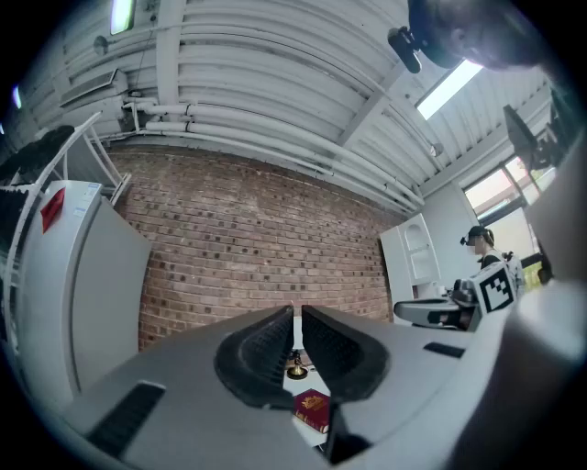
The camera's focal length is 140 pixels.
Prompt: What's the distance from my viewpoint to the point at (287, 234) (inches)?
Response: 44.0 inches.

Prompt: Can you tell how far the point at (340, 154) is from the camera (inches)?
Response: 49.1 inches.

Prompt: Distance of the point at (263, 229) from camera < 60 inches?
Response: Yes.

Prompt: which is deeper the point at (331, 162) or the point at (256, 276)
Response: The point at (331, 162).

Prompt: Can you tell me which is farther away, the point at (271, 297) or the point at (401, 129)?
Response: The point at (401, 129).

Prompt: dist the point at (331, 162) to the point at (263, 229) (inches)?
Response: 39.0 inches.

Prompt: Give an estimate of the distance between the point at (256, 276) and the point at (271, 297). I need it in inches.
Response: 7.0 inches.

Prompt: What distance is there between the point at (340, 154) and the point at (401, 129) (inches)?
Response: 37.4 inches.

